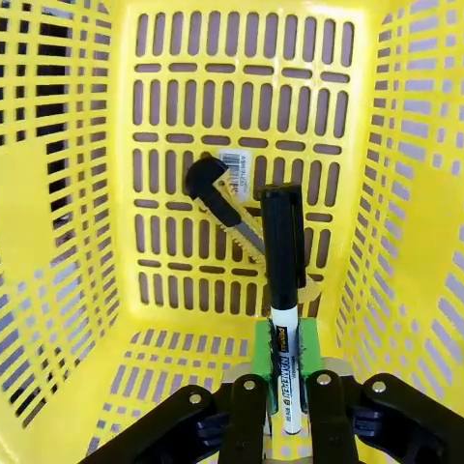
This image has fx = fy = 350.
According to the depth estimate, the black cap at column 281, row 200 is twelve centimetres from the camera.
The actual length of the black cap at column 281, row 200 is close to five centimetres.
